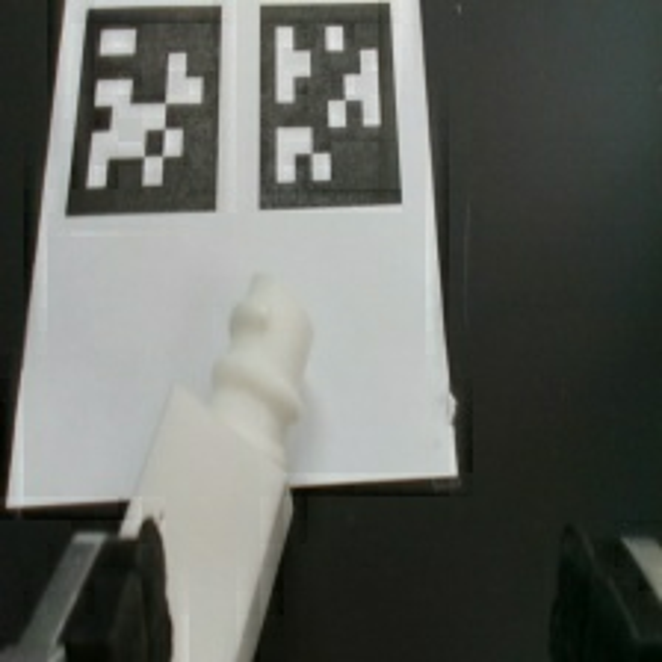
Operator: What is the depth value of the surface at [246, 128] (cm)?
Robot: 16.0
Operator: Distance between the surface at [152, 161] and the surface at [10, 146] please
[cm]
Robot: 4.8
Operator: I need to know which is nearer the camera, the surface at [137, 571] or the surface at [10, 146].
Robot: surface at [137, 571]
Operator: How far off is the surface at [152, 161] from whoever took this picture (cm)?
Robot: 15.6
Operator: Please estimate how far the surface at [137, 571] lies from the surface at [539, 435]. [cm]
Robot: 11.5
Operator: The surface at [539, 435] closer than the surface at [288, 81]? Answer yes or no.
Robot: Yes
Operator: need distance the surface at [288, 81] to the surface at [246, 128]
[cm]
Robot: 1.8
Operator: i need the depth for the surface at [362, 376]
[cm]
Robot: 14.3
